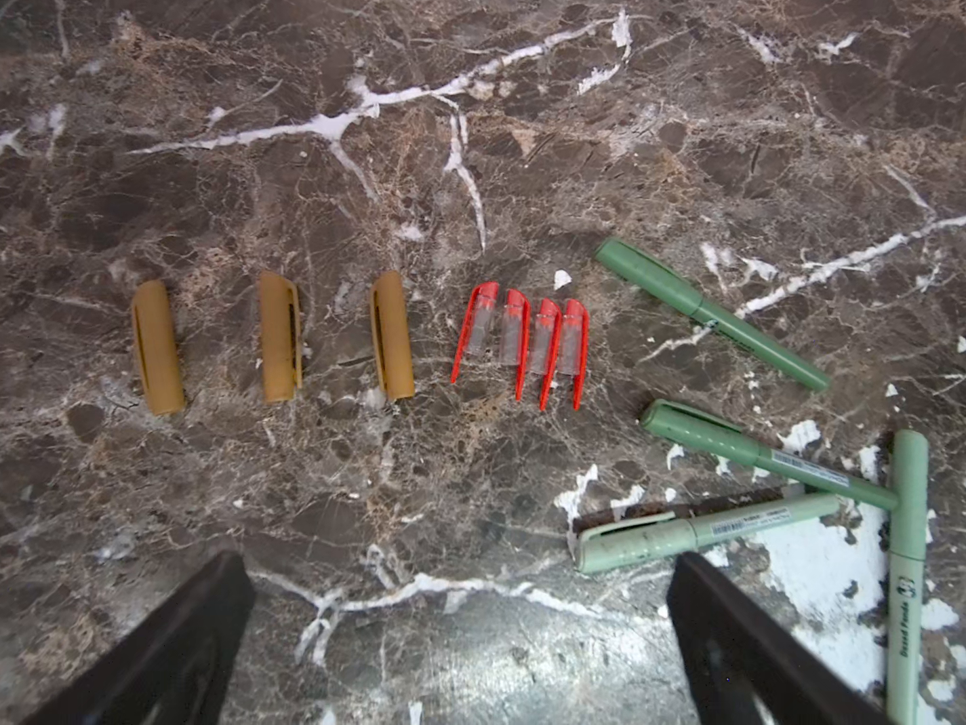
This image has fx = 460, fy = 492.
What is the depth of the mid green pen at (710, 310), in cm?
23.7
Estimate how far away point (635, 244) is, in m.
0.247
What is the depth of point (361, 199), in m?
0.238
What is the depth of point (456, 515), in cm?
22.2
